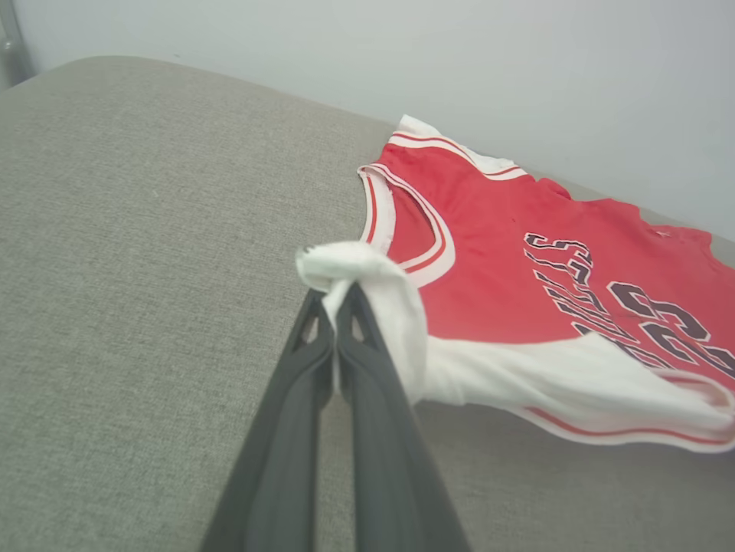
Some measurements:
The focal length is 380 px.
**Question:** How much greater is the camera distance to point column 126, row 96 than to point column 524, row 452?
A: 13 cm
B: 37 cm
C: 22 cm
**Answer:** A

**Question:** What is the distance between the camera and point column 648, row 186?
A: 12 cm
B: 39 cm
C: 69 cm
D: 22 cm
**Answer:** C

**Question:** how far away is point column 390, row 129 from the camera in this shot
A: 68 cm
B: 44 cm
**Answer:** B

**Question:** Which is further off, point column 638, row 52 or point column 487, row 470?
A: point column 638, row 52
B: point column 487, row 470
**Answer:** A

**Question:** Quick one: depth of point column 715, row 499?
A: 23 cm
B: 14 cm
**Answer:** A

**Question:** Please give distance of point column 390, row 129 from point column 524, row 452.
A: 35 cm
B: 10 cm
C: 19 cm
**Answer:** A

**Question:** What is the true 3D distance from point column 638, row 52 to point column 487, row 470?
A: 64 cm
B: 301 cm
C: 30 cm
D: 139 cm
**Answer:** A

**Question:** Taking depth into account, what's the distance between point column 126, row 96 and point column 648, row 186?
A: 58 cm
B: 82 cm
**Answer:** B

